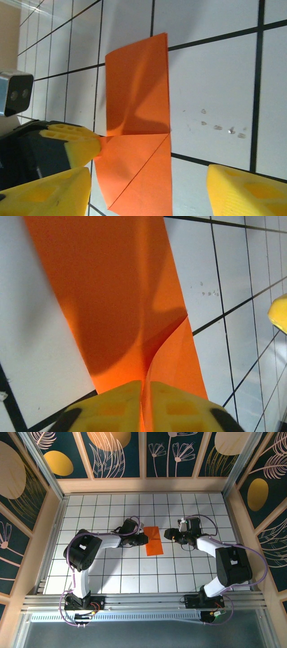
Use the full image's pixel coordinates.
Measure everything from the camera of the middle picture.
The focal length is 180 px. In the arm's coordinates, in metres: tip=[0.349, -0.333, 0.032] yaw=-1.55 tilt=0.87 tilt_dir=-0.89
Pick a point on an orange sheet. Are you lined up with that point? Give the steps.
Orange sheet: at (112, 297)
Where the gripper would land if lowered straight down: (122, 381)
Offset right in the image: about -0.009 m
Offset up in the image: about 0.050 m
Image right, in the arm's axes = (cos(yaw), sin(yaw)) = (cos(-1.55), sin(-1.55)) = (0.021, -1.000)
Image up, in the arm's axes = (-sin(yaw), cos(yaw)) = (1.000, 0.021)
Move = offset right * image right + offset up * image up = -0.009 * (0.021, -1.000) + 0.050 * (1.000, 0.021) = (0.050, 0.010) m
Goal = tip + move = (0.349, -0.333) + (0.050, 0.010) = (0.399, -0.323) m
Length of the move = sqrt(0.050^2 + 0.010^2) = 0.051 m
Lined up (within 0.02 m)? 0.051 >= 0.02, so no
